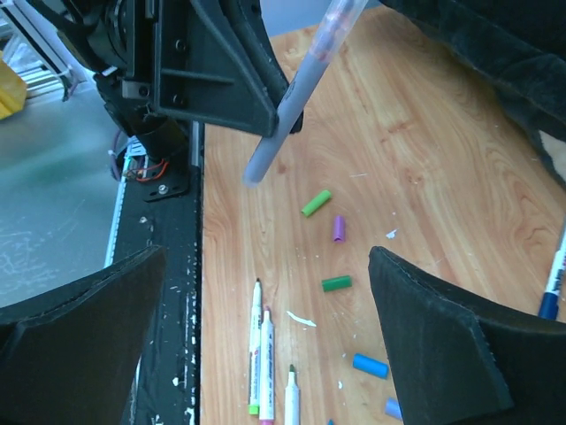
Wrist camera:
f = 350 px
**Question:** Distance of the blue cap at pixel (372, 367) from the lens? [cm] A rough figure will do. Number only.
**Answer:** 31

**Question:** how far is the purple cap at pixel (339, 234) in front of gripper along the direction its pointing
[cm] A rough figure will do. Number only.
**Answer:** 15

**Question:** need to line the fingers up with the purple cap at pixel (339, 234), which way, left or right?
**Answer:** right

**Question:** Can you see if the blue cap at pixel (372, 367) is left of the fingertips? (Y/N)
**Answer:** N

